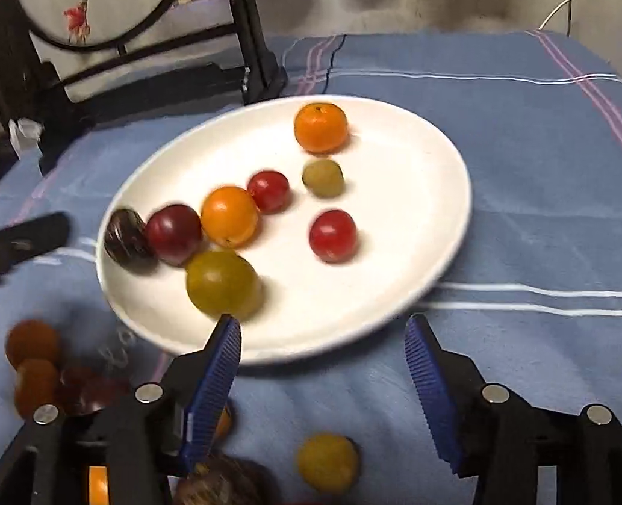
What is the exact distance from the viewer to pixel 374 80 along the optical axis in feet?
1.311

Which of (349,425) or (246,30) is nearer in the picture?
(349,425)

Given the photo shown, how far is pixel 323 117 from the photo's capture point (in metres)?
0.281

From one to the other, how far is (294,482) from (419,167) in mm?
216

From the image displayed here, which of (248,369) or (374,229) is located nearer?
(248,369)

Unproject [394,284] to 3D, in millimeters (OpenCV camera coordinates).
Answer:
(44, 17, 196)

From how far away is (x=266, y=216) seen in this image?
10.34 inches

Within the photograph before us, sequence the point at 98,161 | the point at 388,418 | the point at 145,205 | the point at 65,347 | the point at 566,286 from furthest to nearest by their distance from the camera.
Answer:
the point at 98,161 > the point at 145,205 > the point at 65,347 > the point at 566,286 > the point at 388,418

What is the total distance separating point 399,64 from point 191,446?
47.4 cm

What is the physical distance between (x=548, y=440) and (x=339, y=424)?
0.374 ft

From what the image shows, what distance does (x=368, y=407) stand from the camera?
0.536ft

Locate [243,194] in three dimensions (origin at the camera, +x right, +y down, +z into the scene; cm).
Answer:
(-4.3, -3.6, 23.0)

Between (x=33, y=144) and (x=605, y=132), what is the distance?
4.774 feet

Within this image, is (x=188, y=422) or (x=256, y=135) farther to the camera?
(x=256, y=135)

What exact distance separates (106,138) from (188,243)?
33.1 centimetres

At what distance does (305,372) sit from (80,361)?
154 mm

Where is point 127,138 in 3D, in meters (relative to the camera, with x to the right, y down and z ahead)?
(-0.240, -0.143, 0.423)

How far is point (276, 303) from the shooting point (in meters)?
0.211

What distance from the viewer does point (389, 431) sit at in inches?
6.03

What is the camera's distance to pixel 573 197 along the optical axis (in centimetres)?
22.1

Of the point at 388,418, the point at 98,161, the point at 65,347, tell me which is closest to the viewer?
the point at 388,418

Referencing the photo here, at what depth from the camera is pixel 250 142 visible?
325 mm

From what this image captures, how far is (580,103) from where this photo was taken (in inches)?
11.49
